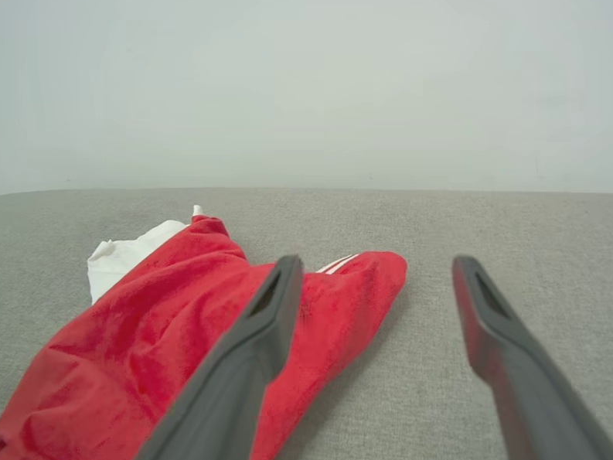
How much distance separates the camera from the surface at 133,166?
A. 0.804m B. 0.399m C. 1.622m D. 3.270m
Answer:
A
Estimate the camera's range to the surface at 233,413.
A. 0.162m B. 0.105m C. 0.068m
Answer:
C
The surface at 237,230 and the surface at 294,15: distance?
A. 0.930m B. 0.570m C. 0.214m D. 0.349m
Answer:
D
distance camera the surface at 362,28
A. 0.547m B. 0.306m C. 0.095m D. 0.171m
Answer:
A
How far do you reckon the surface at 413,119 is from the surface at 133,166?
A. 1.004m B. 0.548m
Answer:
B
